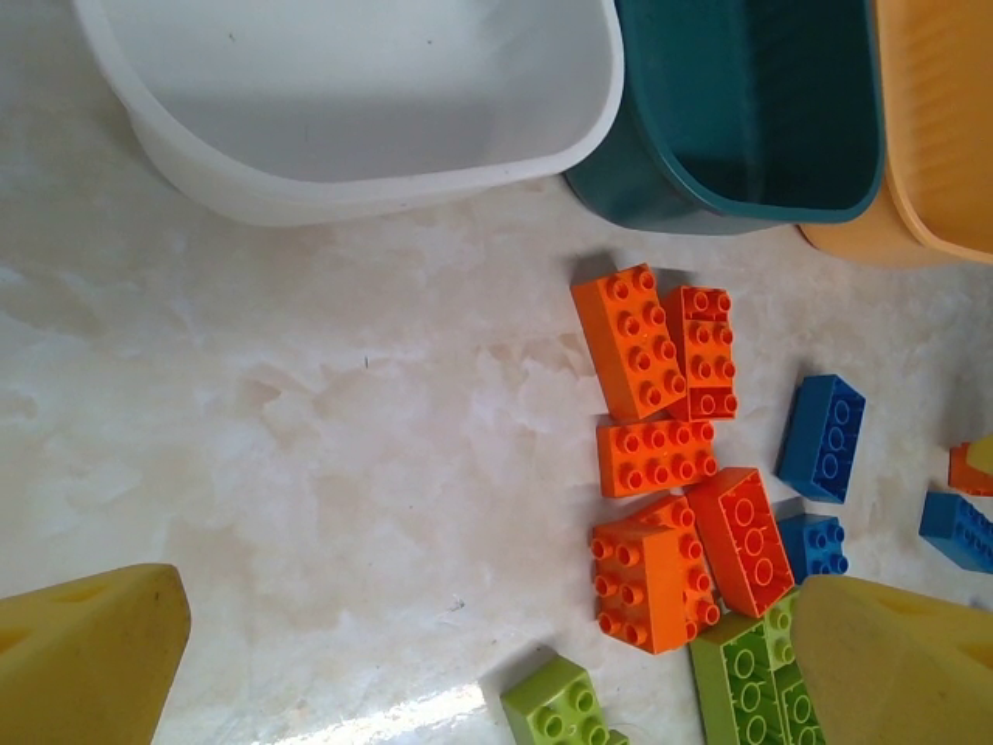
the square green lego at x=733, y=671 relative to gripper = 112 mm to the right, 171 mm down and 122 mm forward
the white bowl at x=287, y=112 relative to gripper = 73 mm to the left, 62 mm up and 166 mm forward
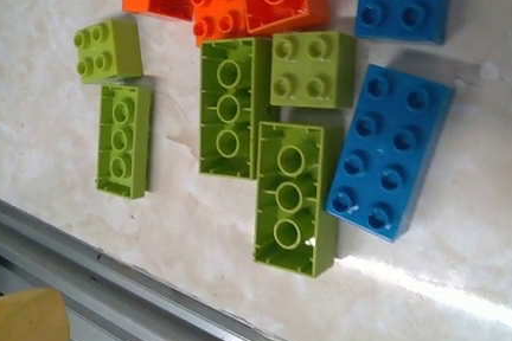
the blue lego at x=402, y=109 relative to gripper = 41 mm to the right, 5 mm up and 93 mm forward
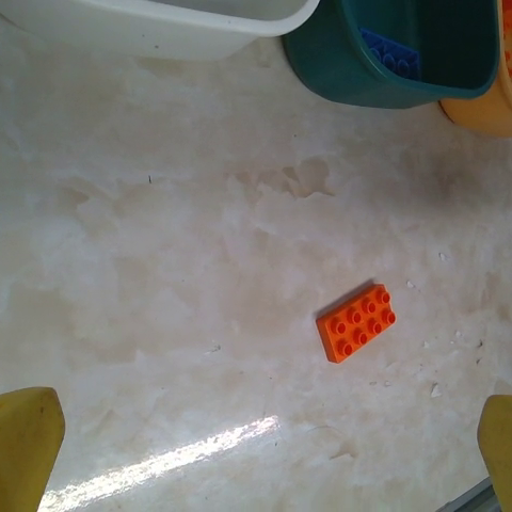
the white container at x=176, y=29 relative to gripper = 38 mm to the left, 81 mm up and 119 mm forward
